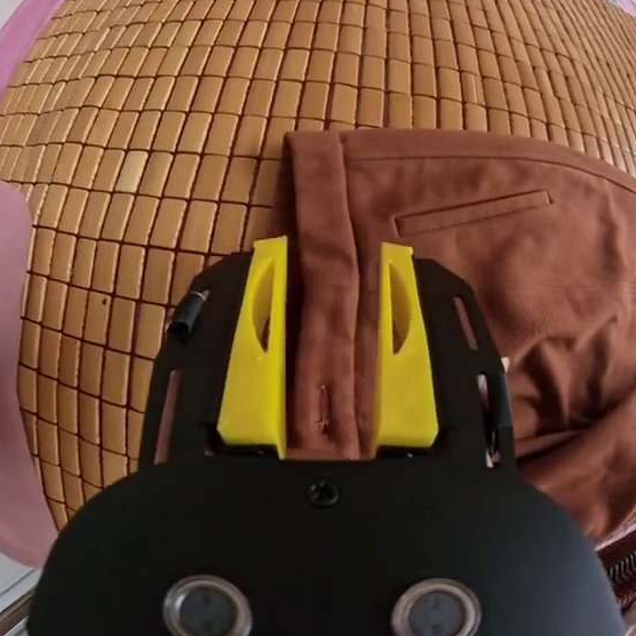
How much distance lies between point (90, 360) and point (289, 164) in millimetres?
243

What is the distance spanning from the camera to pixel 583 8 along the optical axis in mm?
264

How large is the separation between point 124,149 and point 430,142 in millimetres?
288

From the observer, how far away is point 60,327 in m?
0.243

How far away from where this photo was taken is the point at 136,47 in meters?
0.243

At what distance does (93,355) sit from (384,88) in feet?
1.193

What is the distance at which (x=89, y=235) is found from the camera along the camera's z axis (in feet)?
0.798

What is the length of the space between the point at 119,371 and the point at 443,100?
0.386 meters

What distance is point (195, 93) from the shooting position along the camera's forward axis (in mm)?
247

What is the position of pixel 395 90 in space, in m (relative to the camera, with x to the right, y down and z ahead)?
(0.074, -0.213, 0.249)

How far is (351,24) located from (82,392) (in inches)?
18.00

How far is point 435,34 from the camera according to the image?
25.1cm

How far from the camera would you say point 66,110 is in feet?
0.781

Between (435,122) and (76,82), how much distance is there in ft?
1.334

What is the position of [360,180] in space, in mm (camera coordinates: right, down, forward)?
(33, -106, 232)

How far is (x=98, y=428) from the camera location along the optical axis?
243 mm

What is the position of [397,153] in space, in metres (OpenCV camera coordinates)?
(0.066, -0.132, 0.234)

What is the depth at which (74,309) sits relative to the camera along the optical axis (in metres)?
0.244
